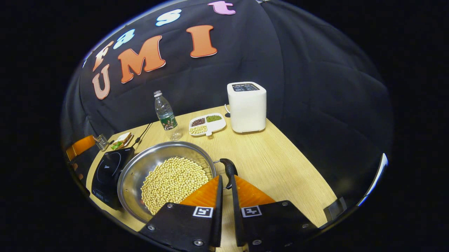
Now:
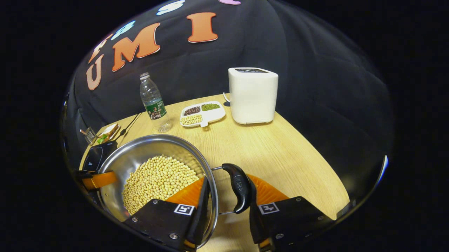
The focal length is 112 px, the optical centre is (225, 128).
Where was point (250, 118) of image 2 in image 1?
[246, 128]
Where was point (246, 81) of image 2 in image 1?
[241, 97]
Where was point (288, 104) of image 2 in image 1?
[285, 110]
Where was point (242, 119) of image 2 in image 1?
[239, 129]
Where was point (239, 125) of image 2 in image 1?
[237, 133]
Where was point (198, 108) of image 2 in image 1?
[203, 120]
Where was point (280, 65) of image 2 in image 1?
[275, 74]
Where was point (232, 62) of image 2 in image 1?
[231, 75]
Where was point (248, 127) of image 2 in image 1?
[244, 135]
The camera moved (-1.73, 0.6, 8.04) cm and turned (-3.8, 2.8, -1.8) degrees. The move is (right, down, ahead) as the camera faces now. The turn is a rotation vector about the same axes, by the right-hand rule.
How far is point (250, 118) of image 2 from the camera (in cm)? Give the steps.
Match in image 1: (246, 128)
Lens distortion: small
Without the rotation = (246, 128) rotated by (3.8, -2.8, 1.8) degrees = (241, 121)
Parallax in x = 241 - 250 = -9 px, too small to triangulate
Estimated depth: about 30.5 cm
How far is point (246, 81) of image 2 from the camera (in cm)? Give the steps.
Match in image 1: (241, 97)
Lens distortion: too large to triangulate
Estimated depth: about 23.9 cm
